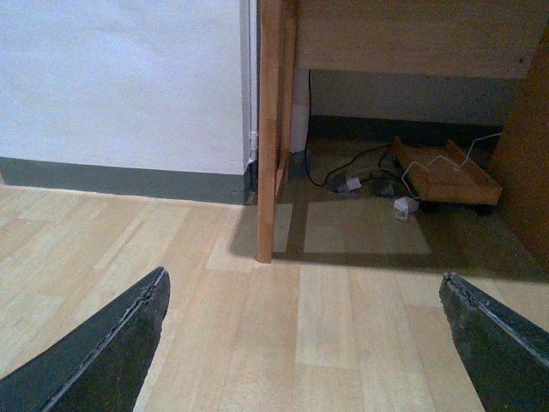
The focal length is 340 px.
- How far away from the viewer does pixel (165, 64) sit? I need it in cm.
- Approximately 102.4 cm.
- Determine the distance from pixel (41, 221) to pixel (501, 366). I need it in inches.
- Approximately 48.5 in.
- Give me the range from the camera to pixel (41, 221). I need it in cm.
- Approximately 104.1 cm.
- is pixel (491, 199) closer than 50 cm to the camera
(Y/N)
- N.
